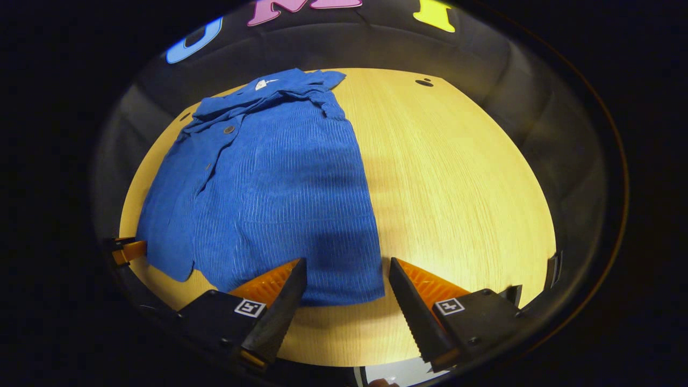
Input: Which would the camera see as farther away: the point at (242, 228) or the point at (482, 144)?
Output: point at (482, 144)
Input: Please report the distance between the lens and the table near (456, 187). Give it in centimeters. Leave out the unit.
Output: 18.0
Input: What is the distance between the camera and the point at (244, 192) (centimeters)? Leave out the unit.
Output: 16.2
